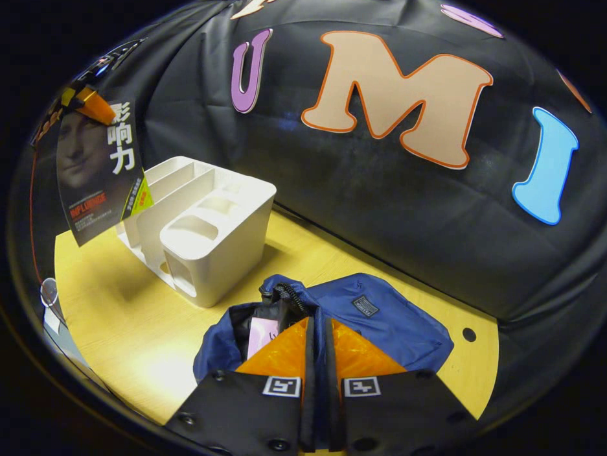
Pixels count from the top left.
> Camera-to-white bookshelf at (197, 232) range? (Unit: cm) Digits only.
30.3
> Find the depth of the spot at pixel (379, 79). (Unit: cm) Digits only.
26.6
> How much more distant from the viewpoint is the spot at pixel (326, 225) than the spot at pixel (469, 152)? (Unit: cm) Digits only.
30.2
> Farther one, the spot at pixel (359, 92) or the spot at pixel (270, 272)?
spot at pixel (270, 272)
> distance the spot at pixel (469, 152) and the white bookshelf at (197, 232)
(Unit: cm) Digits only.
49.4
